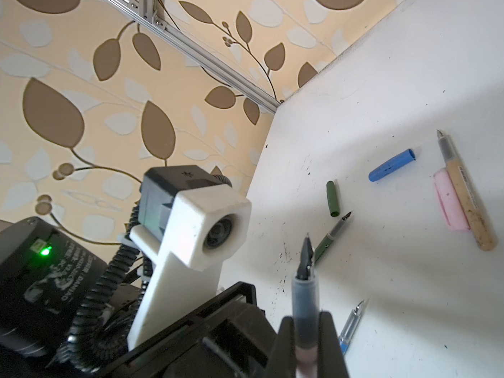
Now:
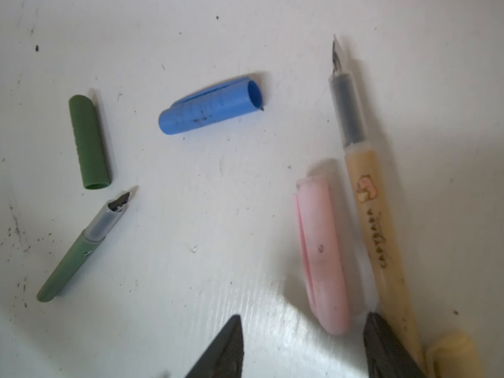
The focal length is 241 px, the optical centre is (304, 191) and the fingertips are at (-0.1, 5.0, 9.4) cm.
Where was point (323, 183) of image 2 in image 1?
[444, 171]
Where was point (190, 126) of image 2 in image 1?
[383, 174]
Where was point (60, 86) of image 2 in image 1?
[318, 184]
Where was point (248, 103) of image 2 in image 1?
[410, 157]
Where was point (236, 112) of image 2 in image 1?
[404, 162]
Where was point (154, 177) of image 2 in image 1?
[363, 203]
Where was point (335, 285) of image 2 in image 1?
[456, 206]
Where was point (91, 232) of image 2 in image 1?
[330, 234]
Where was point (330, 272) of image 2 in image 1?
[453, 202]
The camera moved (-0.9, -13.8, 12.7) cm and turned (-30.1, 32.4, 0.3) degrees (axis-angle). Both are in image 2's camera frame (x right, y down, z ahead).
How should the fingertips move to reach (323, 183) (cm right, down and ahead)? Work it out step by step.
Same point in image 1: (444, 171)
Lens distortion: small
Without the rotation = (444, 171) rotated by (30.1, -32.4, -0.3) degrees = (302, 35)
Shift in y = 35 - 183 = -148 px
Pixels from centre = 35 - 191 = -156 px
Depth = (focal length * move down - pixels from centre * move ahead) / shift = (241 * (-13.8) - (-156) * 12.7) / (-148) = (-3325.8 - (-1981.2)) / (-148) = -1344.6 / (-148) = 9.1 cm
Right of the camera = (x - centre x) * depth / focal length = (323 - 304) * 9.1 / 241 = 0.7 cm
Down from the camera = (y - centre y) * depth / focal length = (183 - 191) * 9.1 / 241 = -0.3 cm
Offset = (right, down, depth) - fingertips = (0.7, -0.3, 9.1) - (-0.1, 5.0, 9.4) = (0.8, -5.3, -0.3) cm
Between the fingers? no
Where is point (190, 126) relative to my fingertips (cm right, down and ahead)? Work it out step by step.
Same point in image 1: (383, 174)
Lens distortion: small
Without the rotation = (383, 174) rotated by (30.1, -32.4, -0.3) degrees = (240, 26)
Shift in y = 26 - 126 = -100 px
Pixels from centre = 26 - 191 = -165 px
Depth = (focal length * move down - pixels from centre * move ahead) / shift = (241 * (-13.8) - (-165) * 12.7) / (-100) = (-3325.8 - (-2095.5)) / (-100) = -1230.3 / (-100) = 12.3 cm
Right of the camera ~ -5.8 cm
Down from the camera ~ -3.1 cm
Offset = (right, down, depth) - fingertips = (-5.8, -3.1, 12.3) - (-0.1, 5.0, 9.4) = (-5.7, -8.1, 2.9) cm
Between the fingers? no
